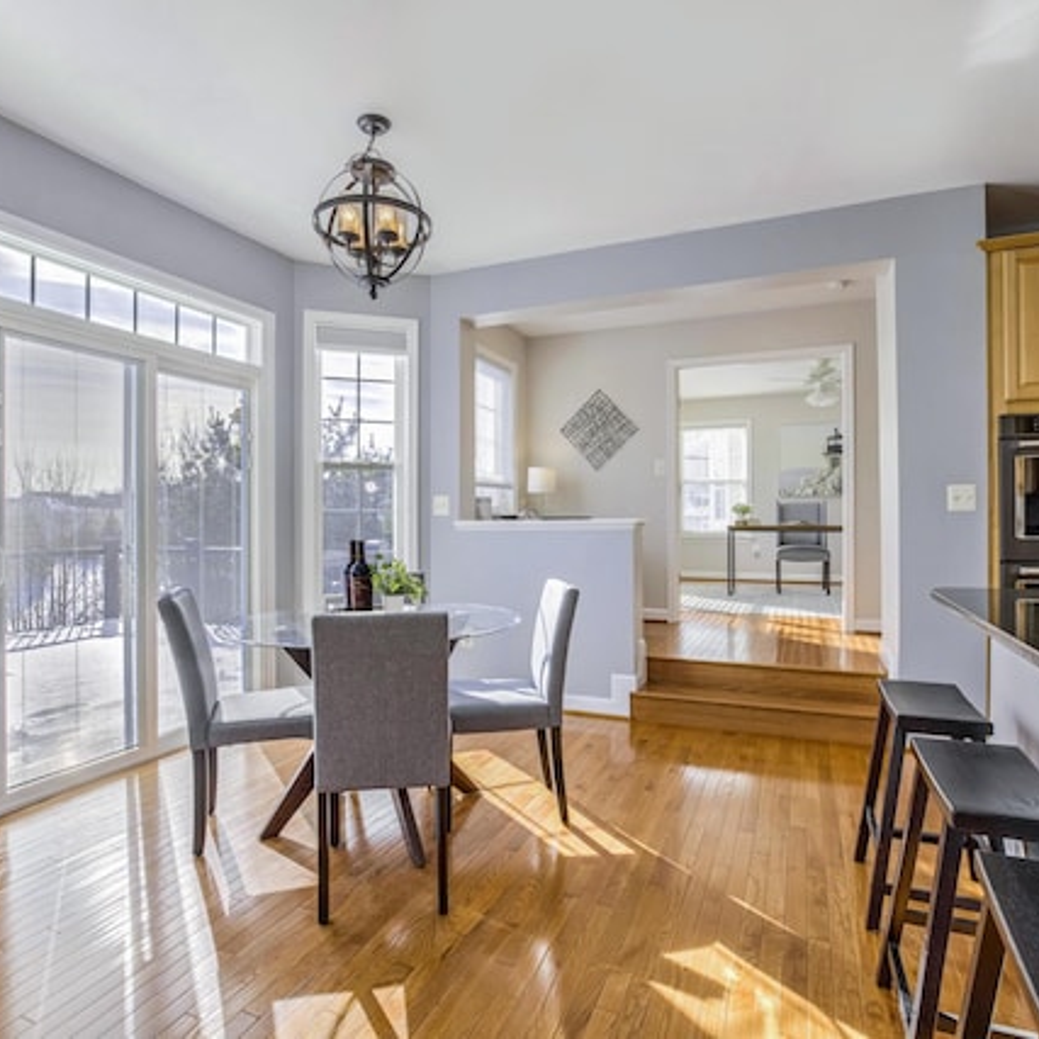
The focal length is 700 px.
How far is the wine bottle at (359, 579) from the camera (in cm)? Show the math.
Opposite edges: (359, 539), (359, 610)
Physical size ≈ 28.3 cm
Apparent size = 610 - 539 = 71 px
Distance = focal length × physical size / apparent size = 700 × 28.3 / 71 = 279.0 cm
